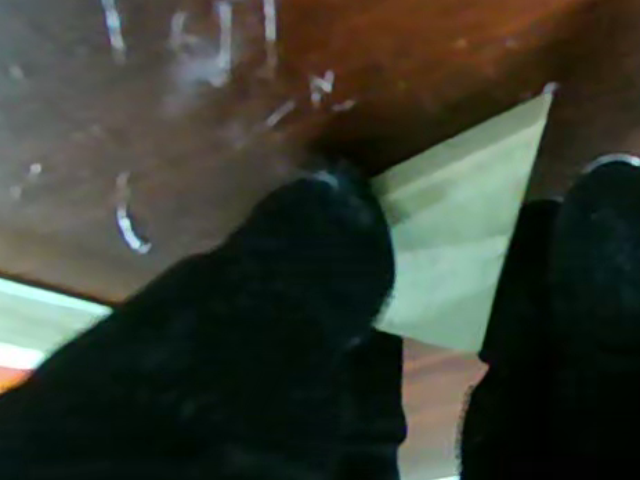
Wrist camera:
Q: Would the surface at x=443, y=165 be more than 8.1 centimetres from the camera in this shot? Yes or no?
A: yes
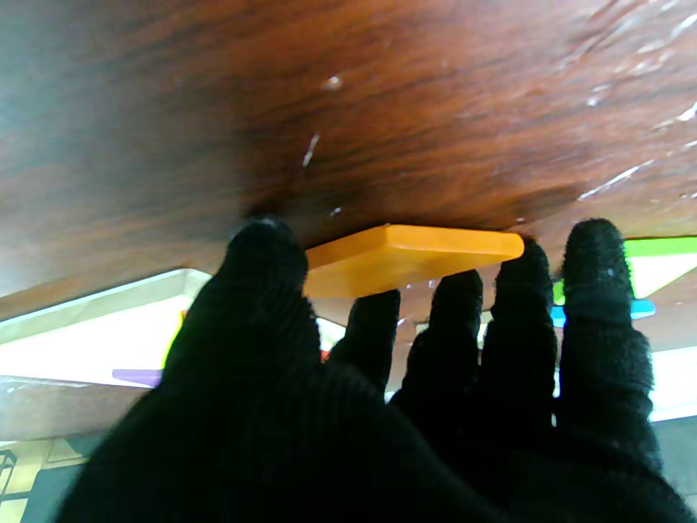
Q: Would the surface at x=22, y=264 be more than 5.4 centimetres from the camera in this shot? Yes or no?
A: yes
